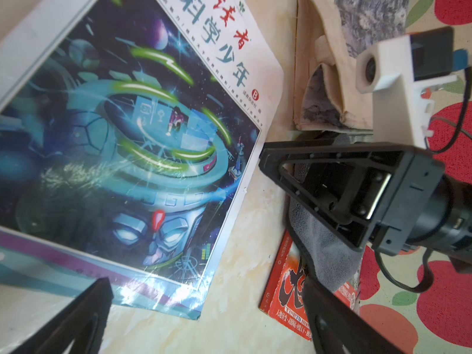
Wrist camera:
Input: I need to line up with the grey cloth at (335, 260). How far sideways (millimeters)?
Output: Lining my fingers up with the grey cloth at (335, 260) takes a sideways move of 210 mm right.
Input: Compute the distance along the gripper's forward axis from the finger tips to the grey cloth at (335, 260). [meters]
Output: Moving straight along its axis, the tool tip reaches the level of the grey cloth at (335, 260) after 0.166 m.
